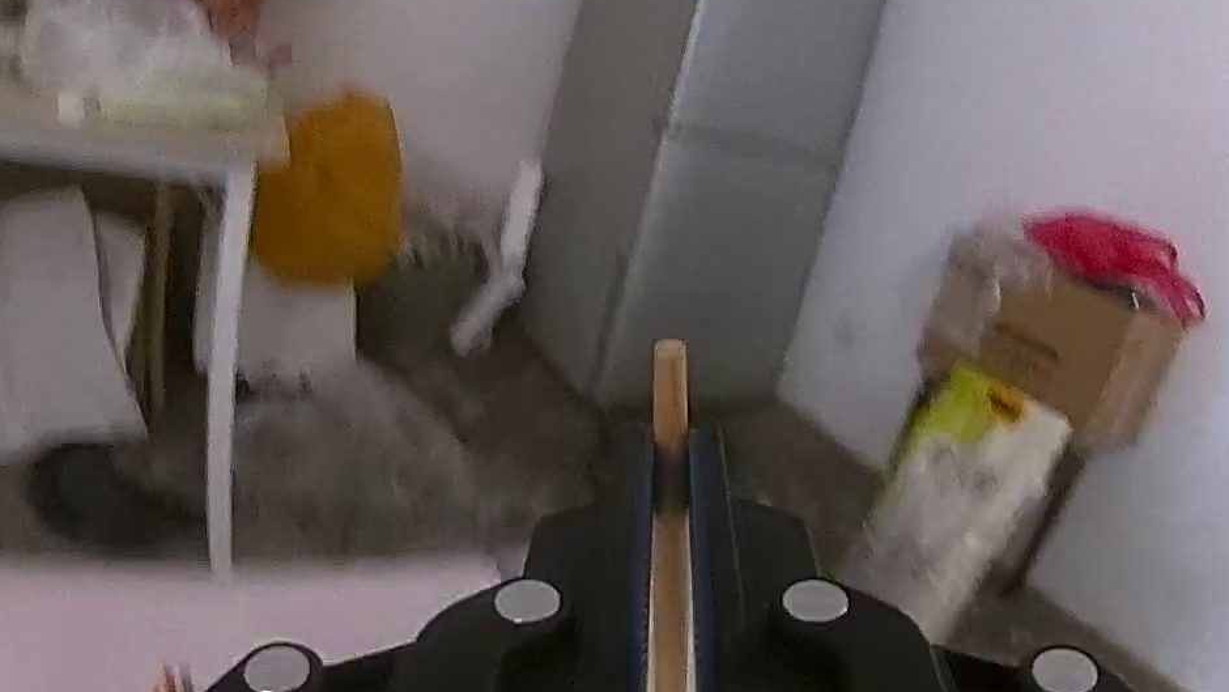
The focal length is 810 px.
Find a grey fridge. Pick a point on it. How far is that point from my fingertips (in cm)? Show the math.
Where the fingertips would meet: pixel (672, 460), depth ≈ 13.1 cm
Grey fridge: pixel (732, 100), depth ≈ 194.0 cm
Forward = object depth - fingertip depth = 194.0 - 13.1 = 180.9 cm
Right of the fingertips ≈ 14.5 cm
Down from the fingertips ≈ -40.3 cm
Straight-line distance = √(forward² + right² + down²) = √(180.9² + 14.5² + (-40.3)²) = 185.9 cm
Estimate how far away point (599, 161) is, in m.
2.09
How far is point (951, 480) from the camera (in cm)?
136.0
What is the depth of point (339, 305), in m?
1.70
